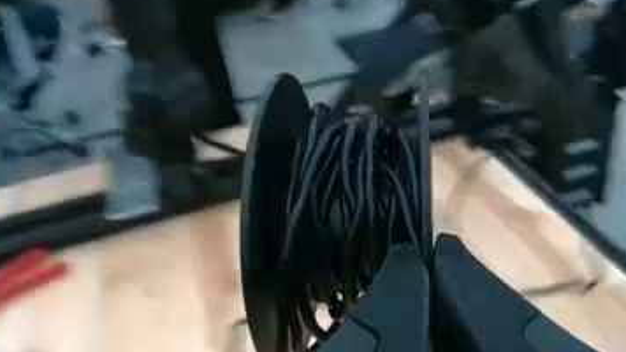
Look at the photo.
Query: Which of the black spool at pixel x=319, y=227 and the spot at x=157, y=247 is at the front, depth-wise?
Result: The black spool at pixel x=319, y=227.
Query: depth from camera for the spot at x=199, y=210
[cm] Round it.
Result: About 69 centimeters.
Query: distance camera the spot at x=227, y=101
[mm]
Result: About 1106 millimeters.
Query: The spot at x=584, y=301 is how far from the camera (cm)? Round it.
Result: About 48 centimeters.
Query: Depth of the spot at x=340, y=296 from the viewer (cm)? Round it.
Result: About 13 centimeters.
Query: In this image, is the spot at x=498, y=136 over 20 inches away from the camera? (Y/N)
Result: Y.
